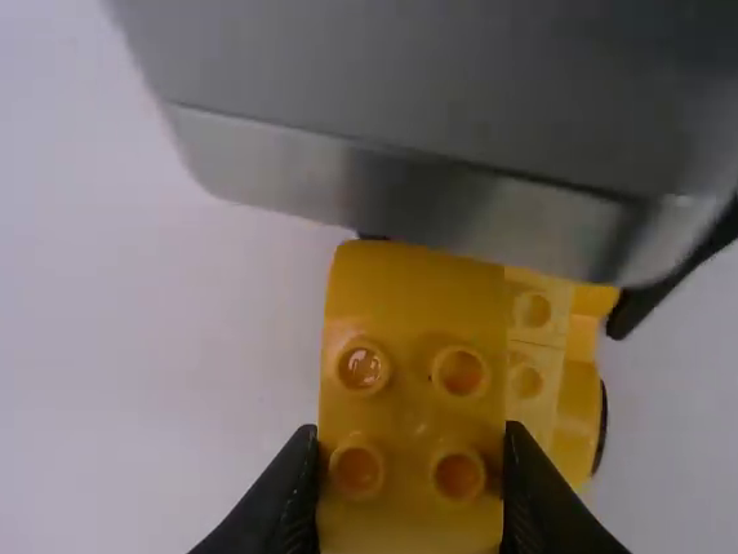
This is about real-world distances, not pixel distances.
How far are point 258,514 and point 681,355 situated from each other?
0.127 meters

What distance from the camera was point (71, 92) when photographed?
7.16 inches

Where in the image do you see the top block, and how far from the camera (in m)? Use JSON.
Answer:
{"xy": [412, 402], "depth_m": 0.082}

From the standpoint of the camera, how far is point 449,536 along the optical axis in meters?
0.083

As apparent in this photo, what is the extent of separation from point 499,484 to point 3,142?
0.683 feet

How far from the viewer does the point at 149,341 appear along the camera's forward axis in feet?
0.594

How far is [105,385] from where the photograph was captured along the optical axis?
0.614 feet

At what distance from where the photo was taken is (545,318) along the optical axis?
10.7 centimetres

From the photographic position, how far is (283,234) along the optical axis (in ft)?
0.542

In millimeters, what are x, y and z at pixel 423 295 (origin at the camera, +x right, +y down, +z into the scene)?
(10, 3, 87)

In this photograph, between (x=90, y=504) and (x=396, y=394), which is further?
(x=90, y=504)

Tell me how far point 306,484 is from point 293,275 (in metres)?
0.094

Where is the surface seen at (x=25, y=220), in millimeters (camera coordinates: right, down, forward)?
(-127, -21, 191)

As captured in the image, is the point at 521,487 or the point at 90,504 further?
the point at 90,504

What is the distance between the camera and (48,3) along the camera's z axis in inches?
7.15

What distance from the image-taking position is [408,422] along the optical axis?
0.269ft

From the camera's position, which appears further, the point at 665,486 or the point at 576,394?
the point at 665,486

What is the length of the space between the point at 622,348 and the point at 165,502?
163 millimetres
